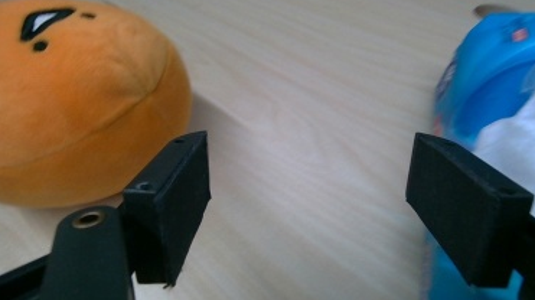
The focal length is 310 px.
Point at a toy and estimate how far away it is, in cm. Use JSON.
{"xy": [81, 90], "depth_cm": 14.5}
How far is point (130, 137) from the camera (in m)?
0.160
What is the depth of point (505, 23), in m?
0.182
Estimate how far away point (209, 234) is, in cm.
17.0
